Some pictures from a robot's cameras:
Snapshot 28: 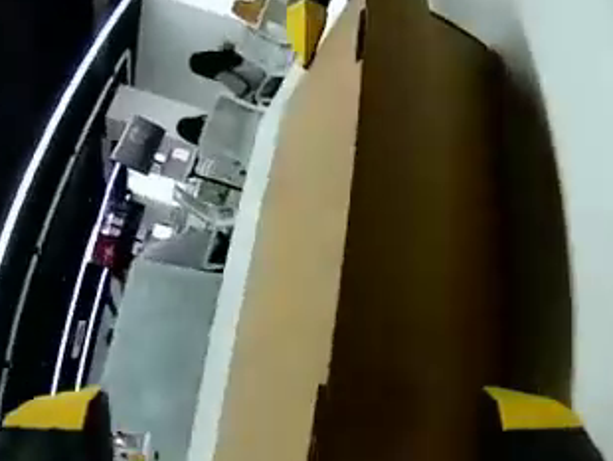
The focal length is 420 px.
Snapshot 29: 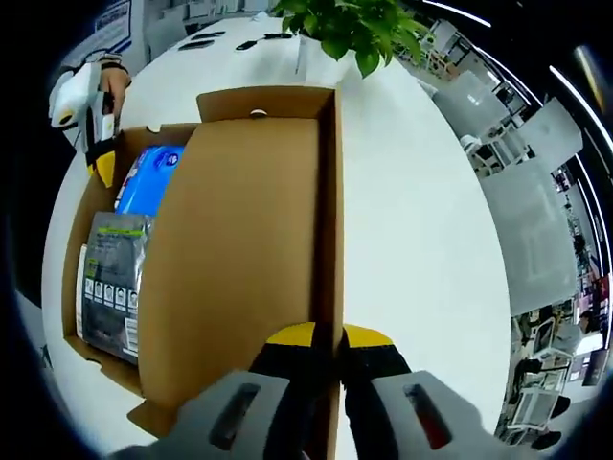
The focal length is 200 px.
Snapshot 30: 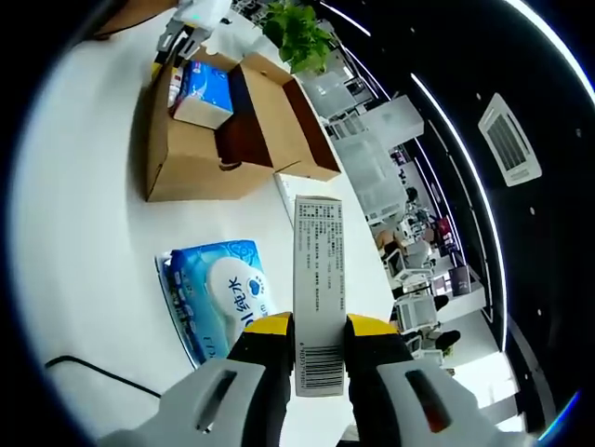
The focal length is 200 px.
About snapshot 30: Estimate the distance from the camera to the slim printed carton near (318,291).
Relative to the camera, the slim printed carton near (318,291) sits at a depth of 0.09 metres.
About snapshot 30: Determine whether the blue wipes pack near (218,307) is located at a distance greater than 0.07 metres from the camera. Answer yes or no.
Yes
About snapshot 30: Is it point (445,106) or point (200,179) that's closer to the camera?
Comparing point (445,106) and point (200,179), the smaller distance from the camera belongs to point (200,179).
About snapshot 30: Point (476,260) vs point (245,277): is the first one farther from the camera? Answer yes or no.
Yes
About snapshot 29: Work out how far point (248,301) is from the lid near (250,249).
The vector from point (248,301) to the lid near (250,249) has a length of 0.04 metres.
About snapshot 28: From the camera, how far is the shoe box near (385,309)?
The distance from the camera to the shoe box near (385,309) comes out to 0.15 metres.
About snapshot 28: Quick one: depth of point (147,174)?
Along the camera's viewing axis, point (147,174) is 3.54 metres out.
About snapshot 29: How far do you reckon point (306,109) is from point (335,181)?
Between point (306,109) and point (335,181), the distance is 0.12 metres.
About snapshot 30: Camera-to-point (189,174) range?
Point (189,174) lies at roughly 0.17 metres from the camera.
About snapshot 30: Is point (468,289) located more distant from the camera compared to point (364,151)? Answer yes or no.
Yes
